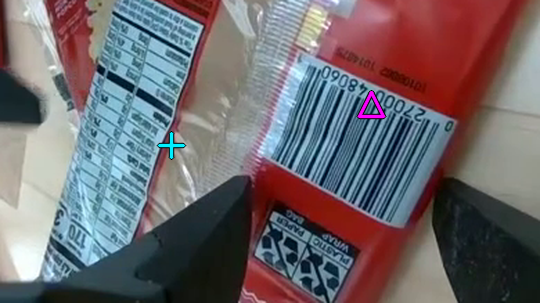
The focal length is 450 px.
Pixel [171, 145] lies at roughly 12.9 cm from the camera.
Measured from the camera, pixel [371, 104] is 9.2 cm away.
